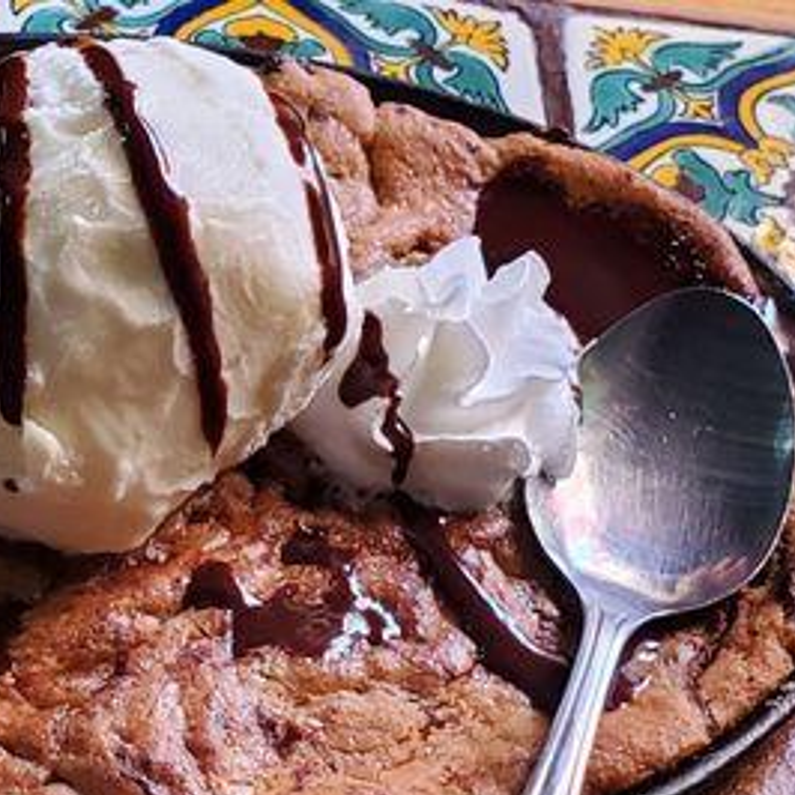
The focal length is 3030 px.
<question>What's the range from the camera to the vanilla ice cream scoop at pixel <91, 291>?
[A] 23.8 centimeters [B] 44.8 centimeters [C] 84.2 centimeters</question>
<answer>[B]</answer>
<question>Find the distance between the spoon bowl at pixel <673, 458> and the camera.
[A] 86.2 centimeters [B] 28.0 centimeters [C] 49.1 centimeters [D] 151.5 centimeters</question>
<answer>[C]</answer>
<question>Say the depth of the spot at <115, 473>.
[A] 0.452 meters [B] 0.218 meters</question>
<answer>[A]</answer>
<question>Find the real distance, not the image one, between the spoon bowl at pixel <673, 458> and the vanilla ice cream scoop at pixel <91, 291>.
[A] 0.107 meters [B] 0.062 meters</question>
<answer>[A]</answer>
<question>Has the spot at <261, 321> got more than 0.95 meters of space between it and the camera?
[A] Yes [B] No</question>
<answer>[B]</answer>
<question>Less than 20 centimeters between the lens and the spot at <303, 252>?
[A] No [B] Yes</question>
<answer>[A]</answer>
